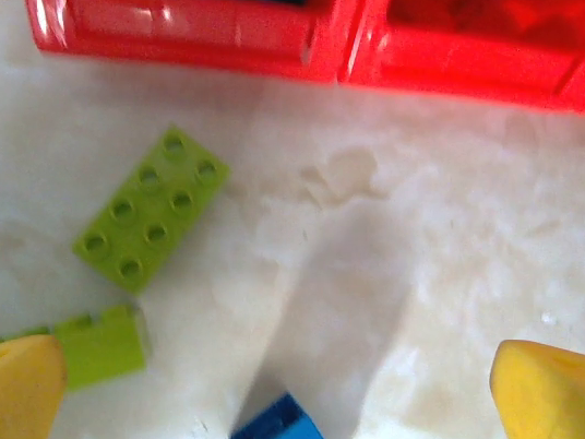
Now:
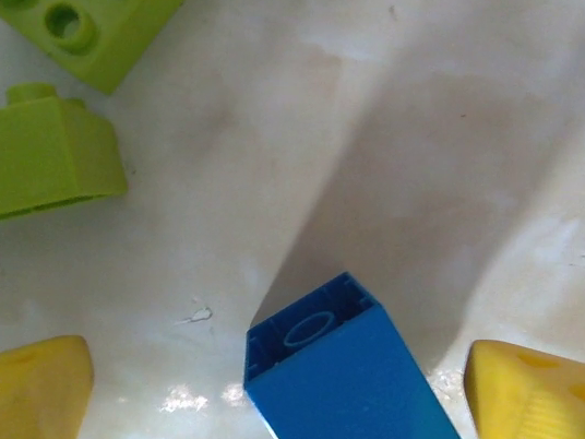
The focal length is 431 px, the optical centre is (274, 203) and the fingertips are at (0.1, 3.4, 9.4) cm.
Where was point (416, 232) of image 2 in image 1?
[326, 363]
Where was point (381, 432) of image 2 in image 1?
out of view
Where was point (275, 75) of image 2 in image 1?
[240, 276]
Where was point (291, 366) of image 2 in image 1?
out of view
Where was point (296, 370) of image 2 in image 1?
out of view
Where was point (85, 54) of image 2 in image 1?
[139, 283]
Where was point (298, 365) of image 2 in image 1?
out of view
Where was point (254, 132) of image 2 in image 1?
[229, 310]
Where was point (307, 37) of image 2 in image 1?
[257, 252]
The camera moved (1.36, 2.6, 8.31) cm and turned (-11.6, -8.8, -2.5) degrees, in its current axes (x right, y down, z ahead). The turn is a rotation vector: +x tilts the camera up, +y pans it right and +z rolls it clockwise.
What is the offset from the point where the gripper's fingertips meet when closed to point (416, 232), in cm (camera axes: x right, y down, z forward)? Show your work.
In image 1: (326, 363)
Lens distortion: small
Without the rotation = (326, 363) rotated by (11.6, 8.8, 2.5) degrees = (385, 276)
Parallax in y = 276 − 232 = 44 px
Pixels from centre = 276 − 203 = 73 px
Depth = (focal length × move down − pixels from centre × move ahead) / parallax = (431 × 2.6 − 73 × 8.31) / 44 = (1120.6 − 606.63) / 44 = 513.97 / 44 = 11.7 cm
Right of the camera = (x − centre x) × depth / focal length = (416 − 274) × 11.7 / 431 = 3.9 cm
Down from the camera = (y − centre y) × depth / focal length = (232 − 203) × 11.7 / 431 = 0.8 cm
Offset = (right, down, depth) − fingertips = (3.9, 0.8, 11.7) − (0.1, 3.4, 9.4) = (3.8, -2.6, 2.3) cm
Would closing now pinch that exact spot? no
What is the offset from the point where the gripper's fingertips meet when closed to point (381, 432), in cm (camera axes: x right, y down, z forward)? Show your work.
In image 1: out of view, so can't triangulate
Estimated depth ≈ 8.5 cm
Right of the camera = (x − centre x) × depth / focal length = (381 − 274) × 8.5 / 431 = 2.1 cm
Down from the camera = (y − centre y) × depth / focal length = (432 − 203) × 8.5 / 431 = 4.5 cm
Offset = (right, down, depth) − fingertips = (2.1, 4.5, 8.5) − (0.1, 3.4, 9.4) = (2.0, 1.1, -0.9) cm
Would closing now pinch that exact spot? maybe
